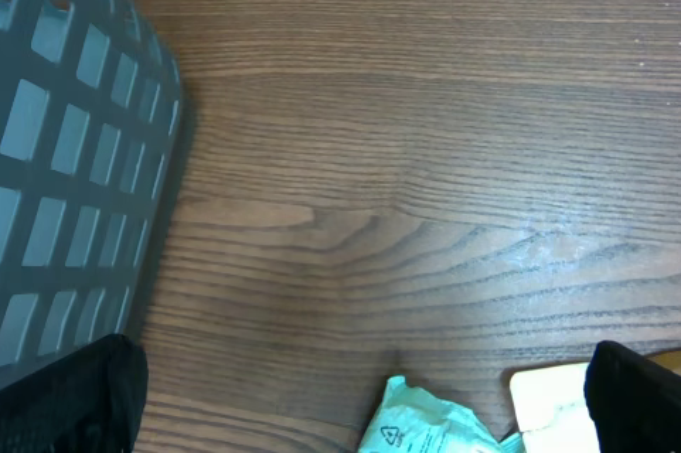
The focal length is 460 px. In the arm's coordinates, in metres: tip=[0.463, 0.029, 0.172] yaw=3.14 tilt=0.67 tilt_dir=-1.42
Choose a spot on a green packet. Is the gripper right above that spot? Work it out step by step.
Green packet: pixel (422, 423)
Spot straight below the gripper: (396, 318)
Offset right in the image ≈ 0.014 m
Offset up in the image ≈ -0.051 m
Image right, in the arm's axes = (cos(yaw), sin(yaw)) = (cos(3.14), sin(3.14)) = (-1.000, 0.002)
Image up, in the arm's axes = (-sin(yaw), cos(yaw)) = (-0.002, -1.000)
Move = offset right * image right + offset up * image up = 0.014 * (-1.000, 0.002) + (-0.051) * (-0.002, -1.000) = (-0.014, 0.051) m
Goal = tip + move = (0.463, 0.029) + (-0.014, 0.051) = (0.449, 0.080) m
Length of the move = sqrt((-0.014)^2 + 0.051^2) = 0.053 m
Lined up (within 0.02 m)? 0.053 >= 0.02, so no
